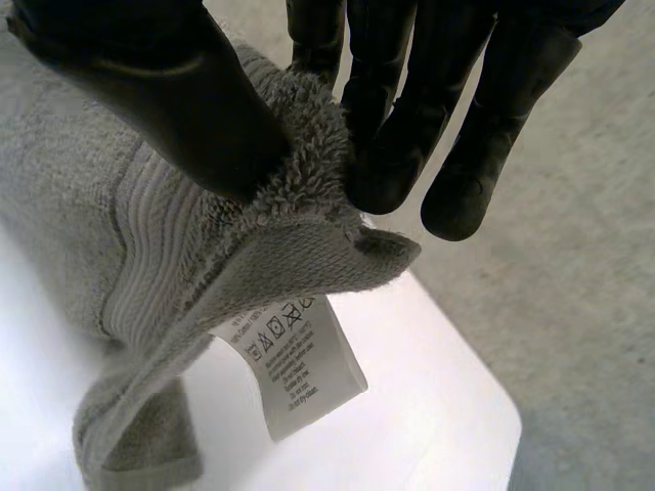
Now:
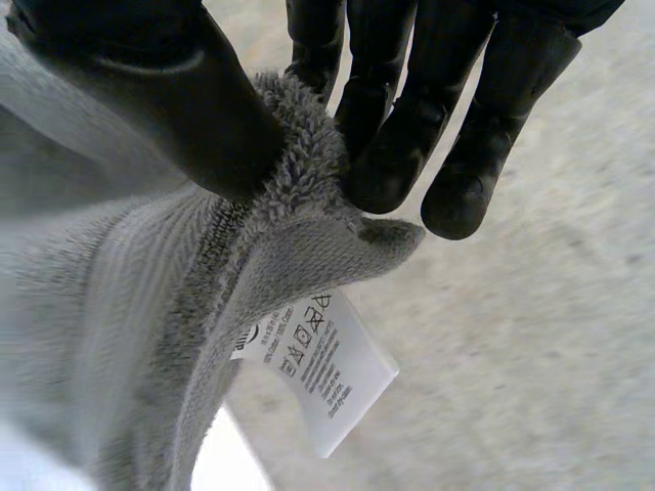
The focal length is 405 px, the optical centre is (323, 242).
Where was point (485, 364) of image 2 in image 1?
[609, 143]
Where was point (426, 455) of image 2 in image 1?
[542, 228]
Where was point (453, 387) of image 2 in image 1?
[574, 167]
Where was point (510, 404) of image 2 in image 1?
[631, 176]
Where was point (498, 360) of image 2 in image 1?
[624, 137]
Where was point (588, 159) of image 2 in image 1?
out of view
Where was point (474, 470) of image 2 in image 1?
[588, 235]
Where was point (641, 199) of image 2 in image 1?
out of view
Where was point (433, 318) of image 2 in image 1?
[557, 105]
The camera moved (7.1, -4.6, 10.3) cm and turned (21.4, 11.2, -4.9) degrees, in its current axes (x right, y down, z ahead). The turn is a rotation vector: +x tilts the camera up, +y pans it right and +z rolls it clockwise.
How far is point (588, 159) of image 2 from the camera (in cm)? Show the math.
In image 1: out of view, so can't triangulate
Depth ≈ 52.6 cm
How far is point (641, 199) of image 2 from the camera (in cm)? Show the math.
In image 1: out of view, so can't triangulate
Depth ≈ 49.7 cm
